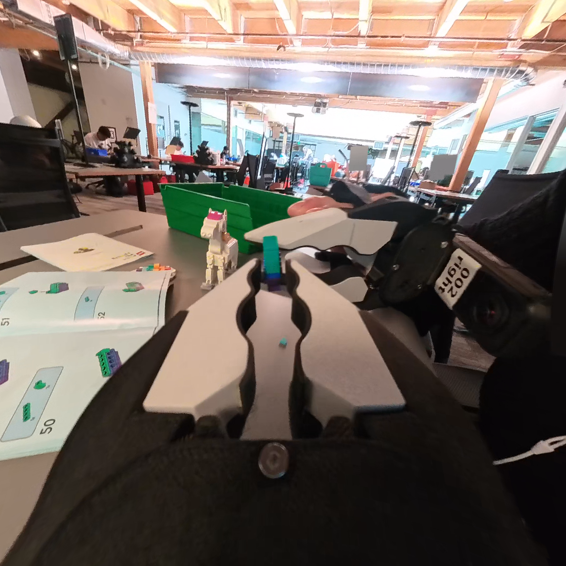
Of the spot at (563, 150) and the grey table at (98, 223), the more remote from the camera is the spot at (563, 150).
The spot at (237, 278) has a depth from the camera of 0.113m.
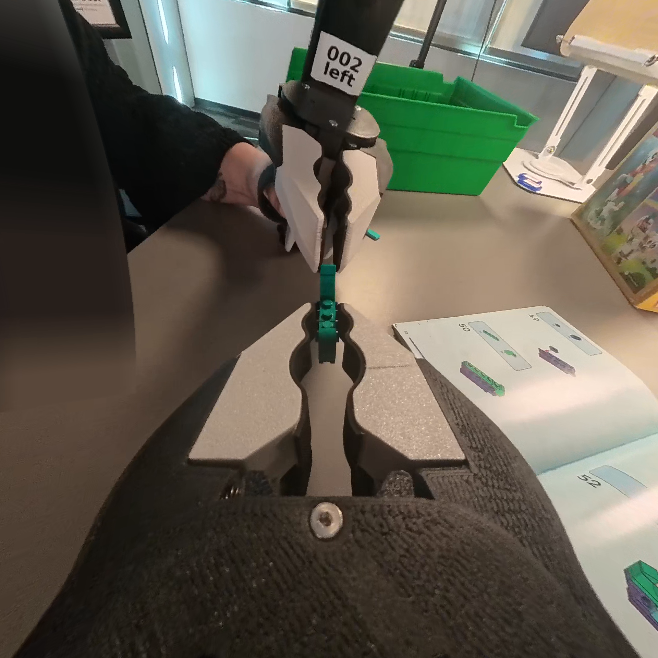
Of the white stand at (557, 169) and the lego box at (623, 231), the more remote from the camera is the white stand.
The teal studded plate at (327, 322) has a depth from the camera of 0.129m.
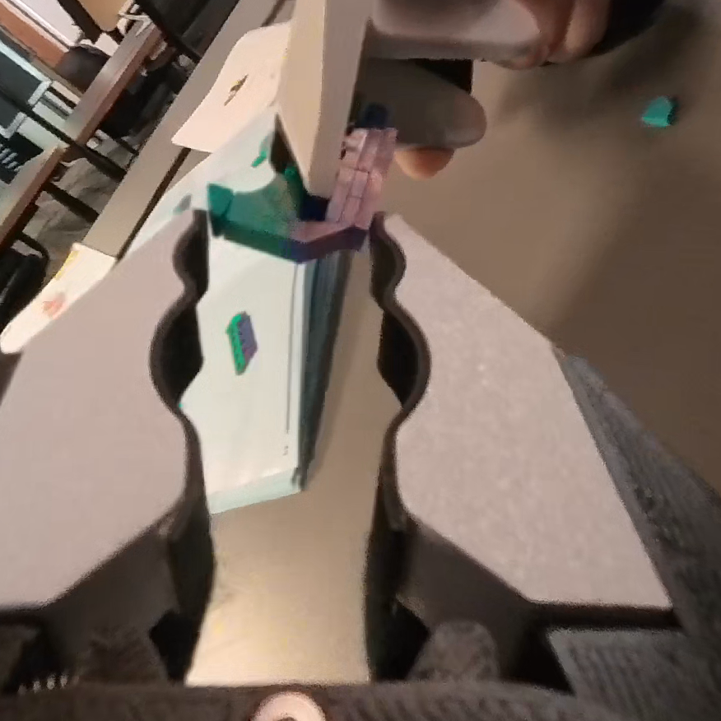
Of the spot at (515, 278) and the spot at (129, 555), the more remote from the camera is the spot at (515, 278).
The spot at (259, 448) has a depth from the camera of 0.234m.
